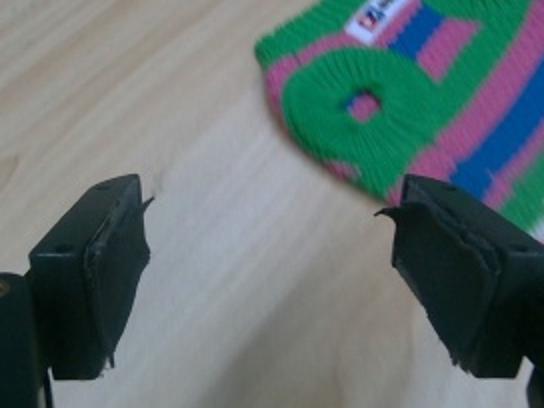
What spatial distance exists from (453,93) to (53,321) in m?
0.18

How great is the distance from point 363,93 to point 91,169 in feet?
0.41

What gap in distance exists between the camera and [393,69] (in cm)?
19.9

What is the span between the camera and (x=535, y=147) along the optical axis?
180mm

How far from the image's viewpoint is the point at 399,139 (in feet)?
0.60

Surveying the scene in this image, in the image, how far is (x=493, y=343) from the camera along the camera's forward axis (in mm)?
80

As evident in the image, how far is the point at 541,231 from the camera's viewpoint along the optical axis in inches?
6.45

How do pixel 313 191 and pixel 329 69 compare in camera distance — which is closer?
pixel 313 191

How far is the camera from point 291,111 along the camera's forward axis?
0.19 metres

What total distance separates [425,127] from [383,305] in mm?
76

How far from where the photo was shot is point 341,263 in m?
0.17

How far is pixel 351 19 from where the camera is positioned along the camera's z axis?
0.21 m

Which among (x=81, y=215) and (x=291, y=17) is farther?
(x=291, y=17)

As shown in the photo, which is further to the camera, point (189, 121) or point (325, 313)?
point (189, 121)

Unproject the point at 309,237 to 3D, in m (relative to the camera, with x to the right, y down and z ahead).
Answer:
(0.014, 0.013, 0.170)

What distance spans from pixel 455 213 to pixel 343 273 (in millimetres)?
79

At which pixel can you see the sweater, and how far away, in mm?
[507,93], 192 mm

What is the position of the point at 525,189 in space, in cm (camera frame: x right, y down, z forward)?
(9.6, -0.6, 17.1)
